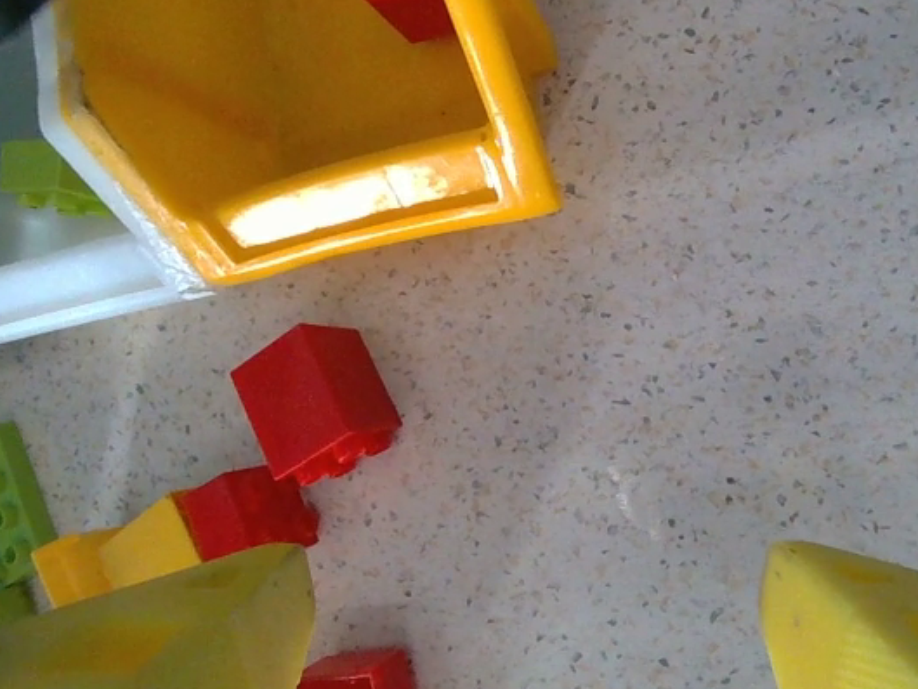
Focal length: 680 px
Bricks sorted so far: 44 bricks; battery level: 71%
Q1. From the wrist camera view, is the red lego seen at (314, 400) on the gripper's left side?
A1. yes

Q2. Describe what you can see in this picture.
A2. Red, yellow and green toy bricks lie on a light speckled surface, mostly towards the left. A glossy yellow-orange container with a red object inside is at the top, next to something white. Two yellow gripper fingers reach in from the bottom corners.

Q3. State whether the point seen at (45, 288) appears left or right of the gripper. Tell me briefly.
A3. Left.

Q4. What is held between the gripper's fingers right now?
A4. Nothing, the gripper is open.

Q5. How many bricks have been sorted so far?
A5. 44 bricks

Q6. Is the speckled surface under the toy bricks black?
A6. No, it's a light grey.

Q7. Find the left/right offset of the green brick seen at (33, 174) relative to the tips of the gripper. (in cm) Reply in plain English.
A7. Roughly 18.4 cm to the left for the green brick seen at (33, 174).

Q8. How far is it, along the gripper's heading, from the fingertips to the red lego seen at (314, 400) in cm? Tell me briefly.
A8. 10.5 cm ahead.

